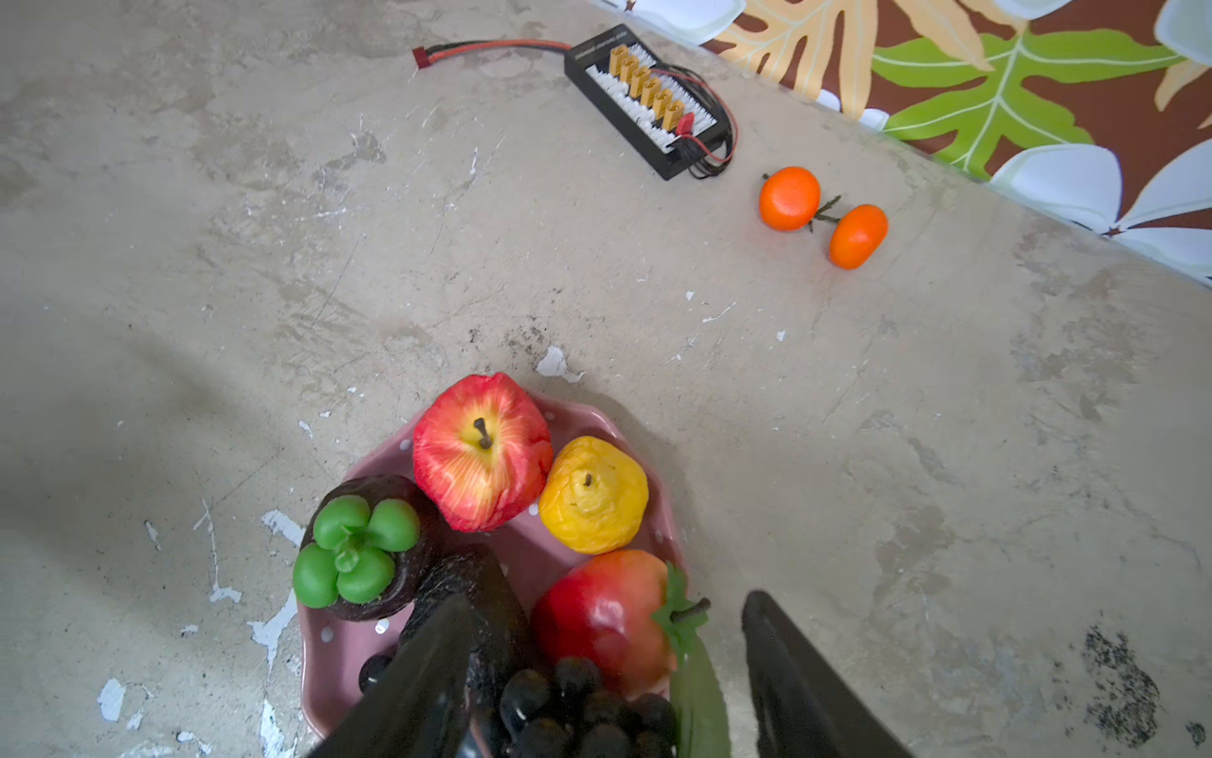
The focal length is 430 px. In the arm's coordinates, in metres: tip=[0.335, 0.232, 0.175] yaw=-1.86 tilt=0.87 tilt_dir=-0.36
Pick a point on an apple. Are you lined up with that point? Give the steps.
Apple: pixel (481, 435)
Where the gripper would land if lowered straight down: (584, 595)
Gap right in the picture ≈ -0.049 m
Gap up in the picture ≈ 0.063 m
Picture right, in the arm's axes = (cos(yaw), sin(yaw)) = (cos(-1.86), sin(-1.86)) = (-0.285, -0.958)
Picture up, in the arm's axes = (-sin(yaw), cos(yaw)) = (0.958, -0.285)
Move = gap right · picture right + gap up · picture up = -0.049 · (-0.285, -0.958) + 0.063 · (0.958, -0.285) = (0.074, 0.029) m
Goal = tip + move = (0.335, 0.232) + (0.074, 0.029) = (0.409, 0.261) m
Length of the move = √(0.074² + 0.029²) = 0.079 m
Lined up (within 0.02 m)? 0.079 ≥ 0.02, so no
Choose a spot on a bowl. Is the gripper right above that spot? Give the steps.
Bowl: pixel (338, 643)
Where the gripper would land if lowered straight down: (584, 595)
Gap right in the picture ≈ -0.122 m
Gap up in the picture ≈ -0.023 m
Picture right, in the arm's axes = (cos(yaw), sin(yaw)) = (cos(-1.86), sin(-1.86)) = (-0.285, -0.958)
Picture up, in the arm's axes = (-sin(yaw), cos(yaw)) = (0.958, -0.285)
Move = gap right · picture right + gap up · picture up = -0.122 · (-0.285, -0.958) + (-0.023) · (0.958, -0.285) = (0.013, 0.123) m
Goal = tip + move = (0.335, 0.232) + (0.013, 0.123) = (0.348, 0.355) m
Length of the move = √(0.013² + 0.123²) = 0.124 m
Lined up (within 0.02 m)? 0.124 ≥ 0.02, so no
